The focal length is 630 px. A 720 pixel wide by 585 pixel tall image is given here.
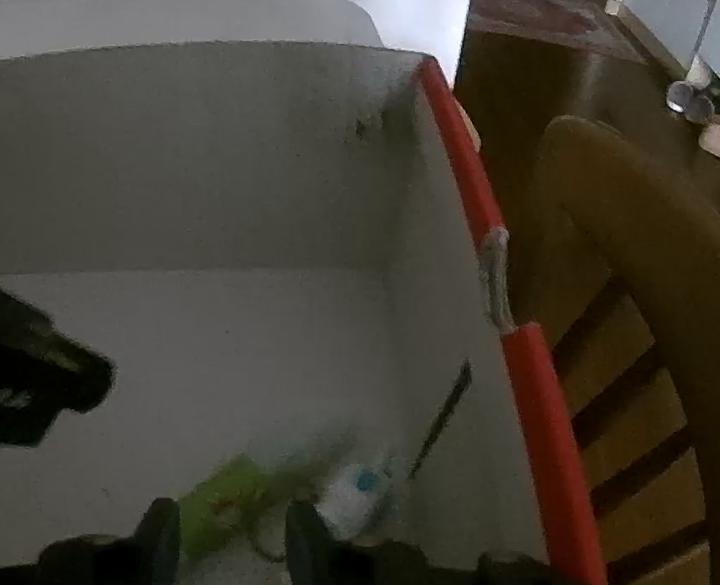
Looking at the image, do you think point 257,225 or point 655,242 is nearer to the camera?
point 257,225

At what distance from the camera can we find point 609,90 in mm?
1924

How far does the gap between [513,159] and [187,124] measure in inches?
58.42

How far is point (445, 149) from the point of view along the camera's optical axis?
6.69 inches

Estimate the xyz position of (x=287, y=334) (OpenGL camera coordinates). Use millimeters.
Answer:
(-27, -16, -233)

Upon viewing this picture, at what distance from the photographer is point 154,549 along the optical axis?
0.297ft

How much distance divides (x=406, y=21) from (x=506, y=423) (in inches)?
44.66

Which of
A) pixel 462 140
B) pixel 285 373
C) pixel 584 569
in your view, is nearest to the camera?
pixel 584 569

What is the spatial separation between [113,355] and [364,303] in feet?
0.321

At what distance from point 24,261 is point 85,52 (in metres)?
0.099

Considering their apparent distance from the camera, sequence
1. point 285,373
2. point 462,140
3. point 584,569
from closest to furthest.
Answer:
point 584,569
point 462,140
point 285,373

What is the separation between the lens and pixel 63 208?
0.709 ft

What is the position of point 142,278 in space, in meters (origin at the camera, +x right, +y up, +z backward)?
(-0.086, 0.007, -0.242)

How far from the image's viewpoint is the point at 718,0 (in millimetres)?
1680

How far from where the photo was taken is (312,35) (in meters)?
0.403

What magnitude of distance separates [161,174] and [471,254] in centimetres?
12.1

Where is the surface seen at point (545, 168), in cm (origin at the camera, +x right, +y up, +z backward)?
(11.9, 7.9, -38.1)

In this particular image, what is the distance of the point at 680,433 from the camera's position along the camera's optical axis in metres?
0.293

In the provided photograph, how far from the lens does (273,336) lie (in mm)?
231

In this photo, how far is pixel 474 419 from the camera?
0.143 meters

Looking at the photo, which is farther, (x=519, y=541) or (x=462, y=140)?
(x=462, y=140)

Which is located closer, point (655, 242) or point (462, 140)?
point (462, 140)

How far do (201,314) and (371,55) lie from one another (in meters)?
0.115
